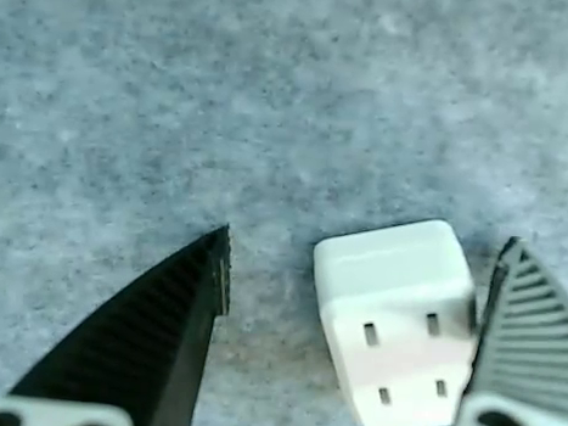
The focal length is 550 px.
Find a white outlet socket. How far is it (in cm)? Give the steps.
Position in the image: (397, 320)
Edges: (327, 342), (475, 316)
Size in pixels = √((475 − 327)² + (342 − 316)²) = 150 px
Actual size ≈ 2.9 cm
Depth = focal length × actual size / size in pixels = 550 × 2.9 / 150 = 10.6 cm
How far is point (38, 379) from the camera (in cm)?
8.4
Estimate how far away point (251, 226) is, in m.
0.12
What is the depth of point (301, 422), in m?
0.15
